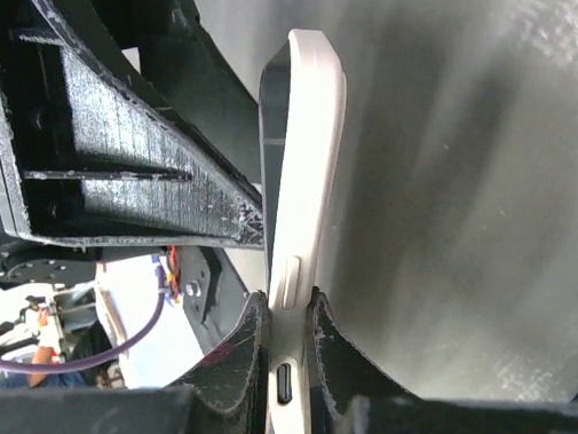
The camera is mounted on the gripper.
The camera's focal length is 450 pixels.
Input: Under 210 mm from the camera, the dark phone at 271,146? (Y/N)
Output: Y
Input: Work out how far the spot at 546,341 is from the camera's viewpoint.
Output: 123 mm
Input: Estimate the extra distance from the camera to the spot at 0,184 compared with the case at 315,157.
Output: 35 mm
